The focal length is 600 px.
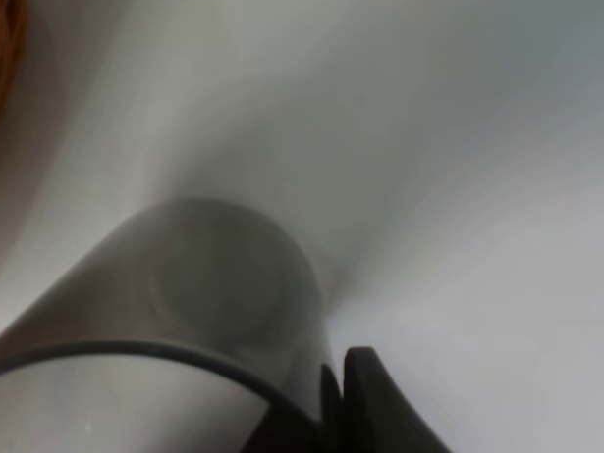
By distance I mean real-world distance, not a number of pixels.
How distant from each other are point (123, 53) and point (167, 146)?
0.029 meters

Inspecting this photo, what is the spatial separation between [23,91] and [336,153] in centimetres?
9.4

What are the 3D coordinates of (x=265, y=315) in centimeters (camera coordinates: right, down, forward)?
(-1.1, 2.7, 18.0)

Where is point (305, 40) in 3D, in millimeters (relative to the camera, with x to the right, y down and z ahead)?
(1, -52, 166)

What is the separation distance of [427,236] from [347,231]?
2.3cm

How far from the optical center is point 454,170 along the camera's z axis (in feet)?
0.554

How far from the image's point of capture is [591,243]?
169 millimetres

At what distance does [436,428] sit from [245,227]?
3.35 inches

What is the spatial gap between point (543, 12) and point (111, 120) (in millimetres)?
124

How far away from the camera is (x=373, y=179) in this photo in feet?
0.563

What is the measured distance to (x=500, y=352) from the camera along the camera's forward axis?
0.177 metres

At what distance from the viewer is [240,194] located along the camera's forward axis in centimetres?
17.7

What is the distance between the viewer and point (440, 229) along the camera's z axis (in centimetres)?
17.2

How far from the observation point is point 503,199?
0.554 feet

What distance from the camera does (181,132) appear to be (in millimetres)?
175

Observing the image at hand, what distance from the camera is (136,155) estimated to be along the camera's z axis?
7.00 inches

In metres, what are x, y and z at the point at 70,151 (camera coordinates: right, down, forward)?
(-0.069, -0.022, 0.180)

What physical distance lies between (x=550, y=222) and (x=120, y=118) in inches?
5.00
